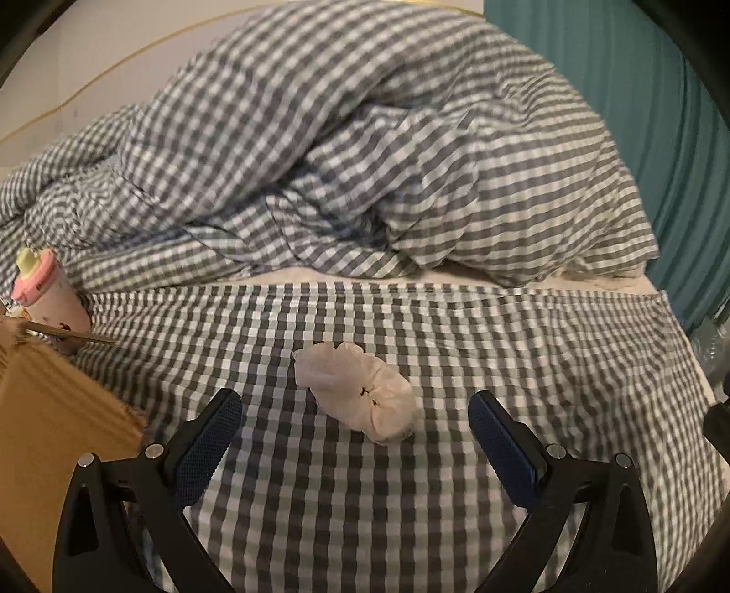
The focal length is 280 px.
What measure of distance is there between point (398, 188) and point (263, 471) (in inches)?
10.07

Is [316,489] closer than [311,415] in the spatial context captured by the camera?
Yes

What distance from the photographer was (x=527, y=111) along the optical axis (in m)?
0.21

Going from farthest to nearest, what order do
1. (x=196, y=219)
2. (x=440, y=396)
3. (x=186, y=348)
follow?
(x=196, y=219)
(x=186, y=348)
(x=440, y=396)

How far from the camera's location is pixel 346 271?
0.31 m

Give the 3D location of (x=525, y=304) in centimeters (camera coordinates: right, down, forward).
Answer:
(17.8, -0.9, 25.4)

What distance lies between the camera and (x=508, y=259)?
0.819ft

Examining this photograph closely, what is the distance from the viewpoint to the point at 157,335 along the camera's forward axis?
260 millimetres

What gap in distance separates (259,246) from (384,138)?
0.608 feet

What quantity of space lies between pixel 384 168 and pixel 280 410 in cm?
21.9

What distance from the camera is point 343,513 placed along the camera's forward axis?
0.15 meters

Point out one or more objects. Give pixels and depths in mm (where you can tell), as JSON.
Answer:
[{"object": "heaped checked duvet", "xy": [365, 160], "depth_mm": 224}, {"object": "cream fabric scrunchie", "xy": [358, 395], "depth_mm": 194}, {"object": "cardboard box", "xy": [50, 411]}, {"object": "pink-capped bottle", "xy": [44, 292]}]

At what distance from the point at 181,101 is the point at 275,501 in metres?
0.35

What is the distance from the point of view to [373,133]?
0.682 feet

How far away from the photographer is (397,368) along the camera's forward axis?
0.23 m

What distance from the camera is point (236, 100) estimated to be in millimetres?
184

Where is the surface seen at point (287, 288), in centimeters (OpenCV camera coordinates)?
(-7.4, -2.6, 30.1)

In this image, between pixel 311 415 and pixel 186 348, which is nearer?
pixel 311 415
